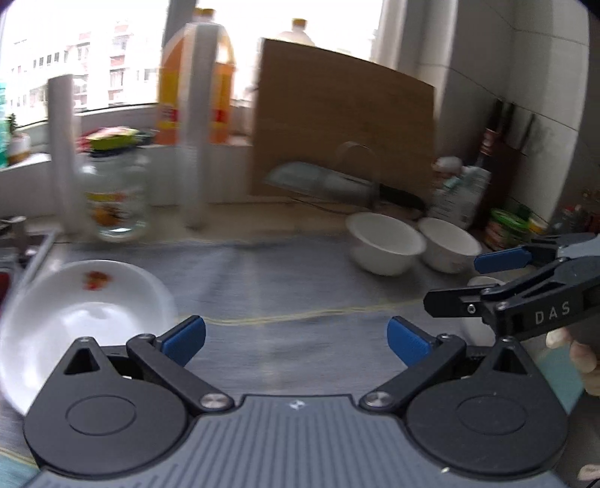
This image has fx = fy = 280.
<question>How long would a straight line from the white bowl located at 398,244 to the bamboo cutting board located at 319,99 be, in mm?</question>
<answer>They're about 256 mm apart.</answer>
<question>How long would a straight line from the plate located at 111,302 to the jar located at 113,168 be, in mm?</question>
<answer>They're about 183 mm apart.</answer>
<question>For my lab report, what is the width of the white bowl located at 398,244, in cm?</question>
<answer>Around 8.8 cm across.</answer>
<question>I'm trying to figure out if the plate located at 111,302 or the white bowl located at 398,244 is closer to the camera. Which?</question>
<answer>the plate</answer>
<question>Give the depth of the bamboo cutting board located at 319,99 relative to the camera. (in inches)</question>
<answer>Close to 15.2 in.</answer>
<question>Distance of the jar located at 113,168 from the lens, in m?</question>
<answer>The jar located at 113,168 sits about 0.301 m away.</answer>
